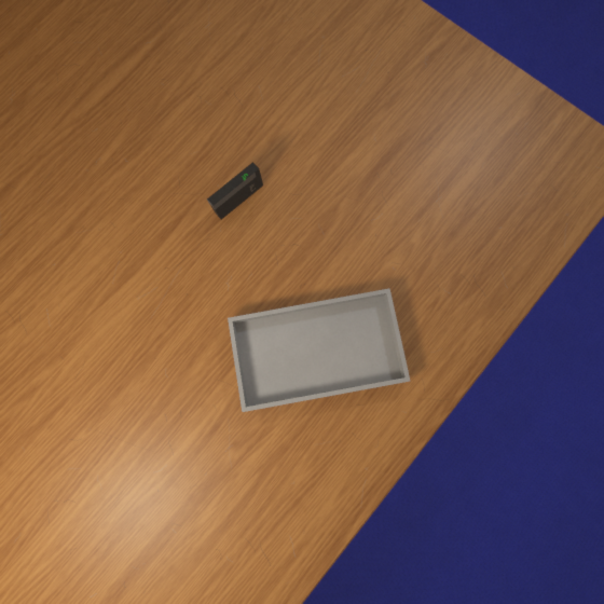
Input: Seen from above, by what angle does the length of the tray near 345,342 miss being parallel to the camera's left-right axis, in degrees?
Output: 10 degrees
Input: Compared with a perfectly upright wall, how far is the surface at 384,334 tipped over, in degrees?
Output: 90 degrees
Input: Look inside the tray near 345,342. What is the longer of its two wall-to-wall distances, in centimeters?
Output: 16.0 cm
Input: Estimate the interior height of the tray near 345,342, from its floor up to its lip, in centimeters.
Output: 1.5 cm
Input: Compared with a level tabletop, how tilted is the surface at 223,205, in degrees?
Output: 89 degrees
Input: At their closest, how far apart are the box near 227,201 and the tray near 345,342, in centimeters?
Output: 11.2 cm
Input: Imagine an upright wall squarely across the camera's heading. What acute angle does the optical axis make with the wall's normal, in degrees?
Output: 81 degrees
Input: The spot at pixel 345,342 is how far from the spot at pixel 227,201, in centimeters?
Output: 19.3 cm
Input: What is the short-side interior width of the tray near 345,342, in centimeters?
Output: 8.6 cm
